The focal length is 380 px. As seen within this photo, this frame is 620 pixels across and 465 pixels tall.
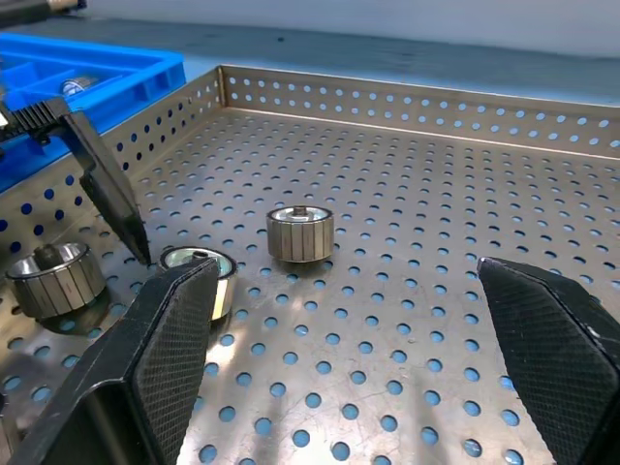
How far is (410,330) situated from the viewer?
17.8 cm

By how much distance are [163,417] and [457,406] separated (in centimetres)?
12.7

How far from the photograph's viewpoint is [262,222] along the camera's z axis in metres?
0.241

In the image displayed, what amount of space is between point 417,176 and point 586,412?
232 mm

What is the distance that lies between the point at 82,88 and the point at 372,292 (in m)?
0.310

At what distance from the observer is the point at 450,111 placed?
33.0cm

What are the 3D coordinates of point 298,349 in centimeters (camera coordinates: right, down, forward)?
(-0.3, 5.2, 17.1)

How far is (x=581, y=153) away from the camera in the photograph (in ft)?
1.018

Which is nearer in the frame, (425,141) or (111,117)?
(111,117)

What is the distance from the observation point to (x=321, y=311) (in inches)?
7.35

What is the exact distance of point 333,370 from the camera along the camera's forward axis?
0.162 metres

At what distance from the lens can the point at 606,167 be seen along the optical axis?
29.4 centimetres

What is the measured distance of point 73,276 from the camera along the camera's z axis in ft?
0.590

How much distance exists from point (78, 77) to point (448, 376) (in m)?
0.383

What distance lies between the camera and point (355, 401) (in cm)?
15.2

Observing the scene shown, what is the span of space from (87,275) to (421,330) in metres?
0.165

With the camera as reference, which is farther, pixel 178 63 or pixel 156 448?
pixel 178 63

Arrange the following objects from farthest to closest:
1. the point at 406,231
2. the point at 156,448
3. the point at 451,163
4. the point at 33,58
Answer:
1. the point at 33,58
2. the point at 451,163
3. the point at 406,231
4. the point at 156,448

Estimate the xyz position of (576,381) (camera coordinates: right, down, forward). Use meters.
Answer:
(0.047, 0.025, 0.065)

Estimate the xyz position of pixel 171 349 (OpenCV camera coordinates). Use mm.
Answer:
(-24, 21, 69)

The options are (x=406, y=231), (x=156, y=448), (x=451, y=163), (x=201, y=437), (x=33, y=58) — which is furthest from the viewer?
(x=33, y=58)

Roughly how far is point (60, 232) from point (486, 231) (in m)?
0.260

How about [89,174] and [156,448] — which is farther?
[89,174]
